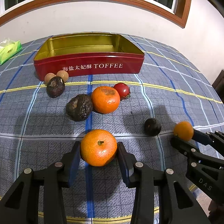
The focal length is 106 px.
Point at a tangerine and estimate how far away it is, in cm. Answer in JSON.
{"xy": [98, 147], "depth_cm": 10.0}
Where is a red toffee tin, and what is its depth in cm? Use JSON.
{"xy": [88, 66], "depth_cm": 18.9}
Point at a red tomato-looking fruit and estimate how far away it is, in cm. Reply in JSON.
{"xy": [122, 90], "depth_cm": 15.8}
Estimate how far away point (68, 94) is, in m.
0.175
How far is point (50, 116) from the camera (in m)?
0.150
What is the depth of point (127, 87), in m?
0.163
